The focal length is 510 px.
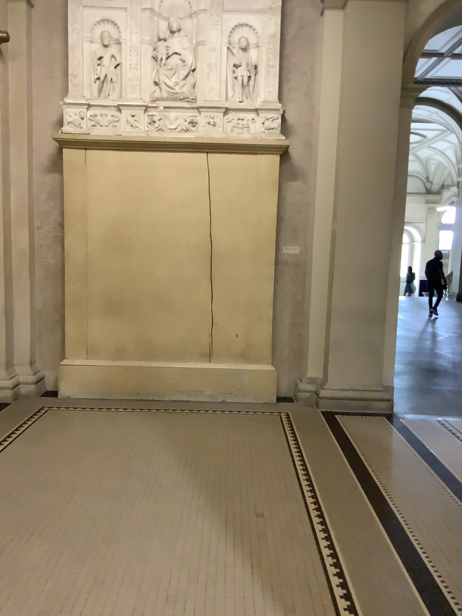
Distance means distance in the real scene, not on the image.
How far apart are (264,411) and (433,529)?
7.16ft

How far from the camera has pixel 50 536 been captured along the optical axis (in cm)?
275

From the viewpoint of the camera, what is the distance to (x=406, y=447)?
412cm

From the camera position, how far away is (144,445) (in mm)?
4023

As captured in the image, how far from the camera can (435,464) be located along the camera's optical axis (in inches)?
149

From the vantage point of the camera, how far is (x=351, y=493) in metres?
3.32

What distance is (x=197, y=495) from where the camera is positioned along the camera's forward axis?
3.25 meters

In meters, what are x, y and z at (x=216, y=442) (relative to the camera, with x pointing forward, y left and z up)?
(4.12, 0.11, -1.14)

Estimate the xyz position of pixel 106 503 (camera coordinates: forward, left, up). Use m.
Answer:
(3.12, 0.76, -1.23)

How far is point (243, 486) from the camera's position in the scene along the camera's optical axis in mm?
3404

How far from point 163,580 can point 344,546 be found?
0.97m

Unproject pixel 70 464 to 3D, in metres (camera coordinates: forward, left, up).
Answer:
(3.63, 1.14, -1.16)

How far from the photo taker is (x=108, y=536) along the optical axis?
277 cm

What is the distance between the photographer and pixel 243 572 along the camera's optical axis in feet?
8.21

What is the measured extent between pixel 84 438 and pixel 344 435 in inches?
85.1
